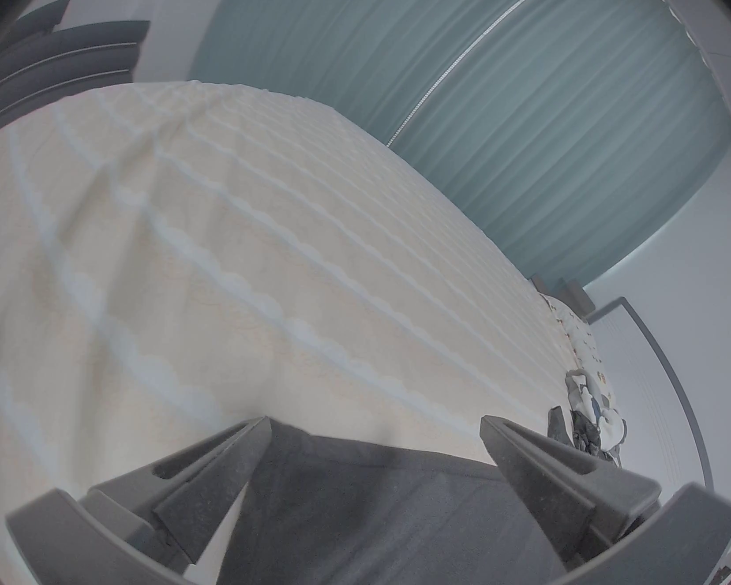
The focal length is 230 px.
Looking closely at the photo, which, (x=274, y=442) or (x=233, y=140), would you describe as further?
(x=233, y=140)

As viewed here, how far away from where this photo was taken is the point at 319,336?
0.167 meters

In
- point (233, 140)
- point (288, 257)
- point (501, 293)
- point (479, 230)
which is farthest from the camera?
point (479, 230)

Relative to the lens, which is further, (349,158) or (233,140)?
(349,158)

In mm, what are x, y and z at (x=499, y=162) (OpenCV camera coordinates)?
(768, -770, 1119)

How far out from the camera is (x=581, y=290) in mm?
1314

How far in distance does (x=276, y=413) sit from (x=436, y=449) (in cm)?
13.3

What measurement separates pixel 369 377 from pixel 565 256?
185.8cm

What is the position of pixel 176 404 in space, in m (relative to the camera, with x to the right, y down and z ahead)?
(-0.097, 0.055, 0.089)

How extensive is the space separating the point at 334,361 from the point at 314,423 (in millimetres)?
48

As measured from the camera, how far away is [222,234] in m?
0.168

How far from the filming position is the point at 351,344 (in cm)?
18.0

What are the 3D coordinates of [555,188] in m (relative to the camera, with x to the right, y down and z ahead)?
(1.151, -0.664, 1.081)

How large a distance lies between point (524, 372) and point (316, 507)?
42.5cm

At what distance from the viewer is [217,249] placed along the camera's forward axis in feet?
0.518

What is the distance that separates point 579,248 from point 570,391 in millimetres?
1320

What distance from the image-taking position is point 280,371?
0.134 metres

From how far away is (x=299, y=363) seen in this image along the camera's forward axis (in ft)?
0.475

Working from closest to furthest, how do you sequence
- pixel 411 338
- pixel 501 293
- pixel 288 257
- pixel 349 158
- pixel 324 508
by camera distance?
pixel 324 508
pixel 288 257
pixel 411 338
pixel 349 158
pixel 501 293

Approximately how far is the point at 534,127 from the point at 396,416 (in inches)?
62.43

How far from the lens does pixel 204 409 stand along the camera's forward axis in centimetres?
9.6

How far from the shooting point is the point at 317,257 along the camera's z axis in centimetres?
22.0

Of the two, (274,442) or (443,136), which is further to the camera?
(443,136)
